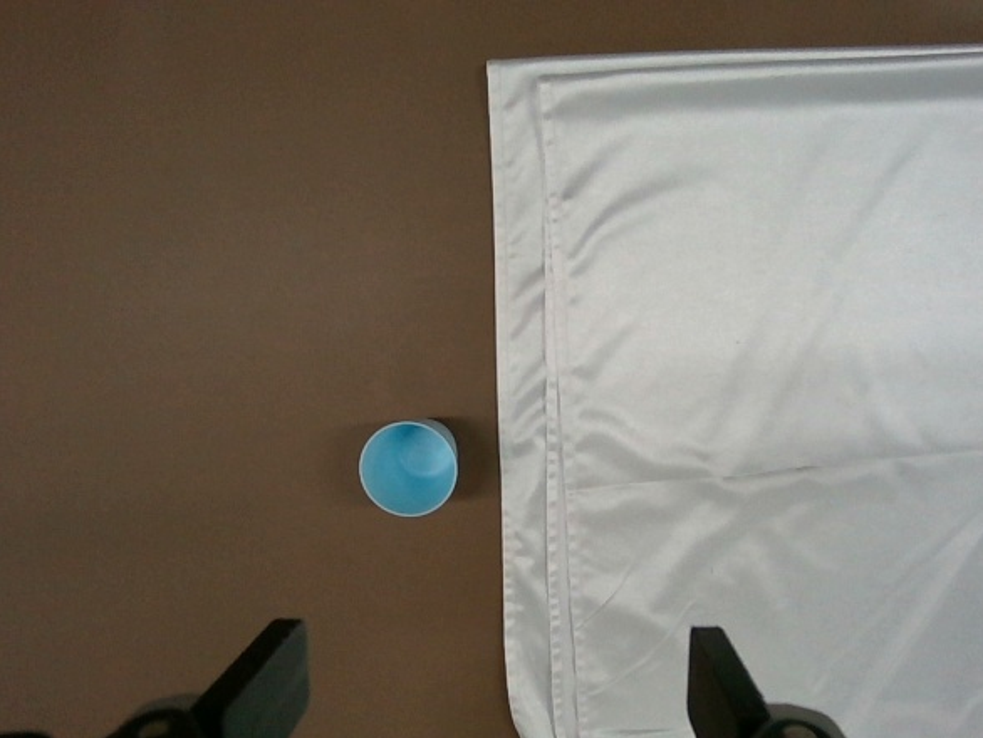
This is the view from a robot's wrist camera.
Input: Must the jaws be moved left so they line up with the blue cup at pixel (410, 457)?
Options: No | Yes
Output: Yes
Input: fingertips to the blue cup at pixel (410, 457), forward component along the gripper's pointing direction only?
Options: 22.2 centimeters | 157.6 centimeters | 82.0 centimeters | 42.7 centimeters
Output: 42.7 centimeters
